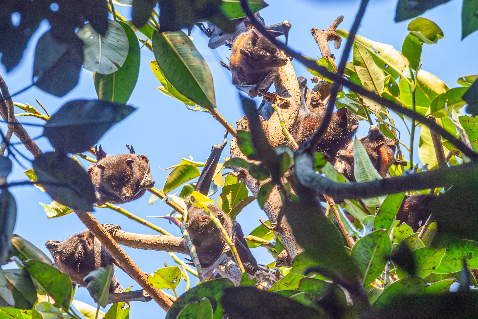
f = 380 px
- More than 23 inches between the camera and the thick tree limb at (124, 259)?
- yes
- Can you tell how far the spot at pixel (74, 131) is from the camera, in inches?
- 19.3 inches
- How far is the spot at pixel (66, 134) from me, looking through this camera, in inches?
- 19.4 inches
